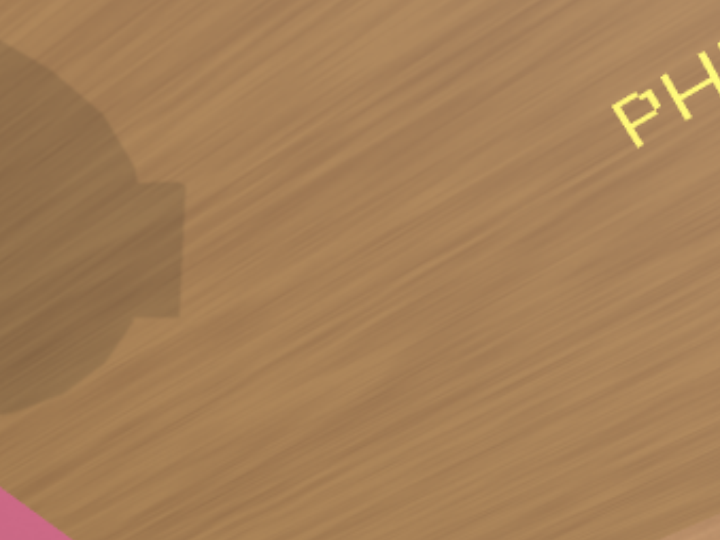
[INFO] direct distance pixel x=430, y=313–pixel x=595, y=47 (centimetres): 4
[INFO] camera depth of pixel x=264, y=473 (centimetres): 15
[INFO] distant one of pixel x=430, y=313, pixel x=449, y=56: pixel x=430, y=313
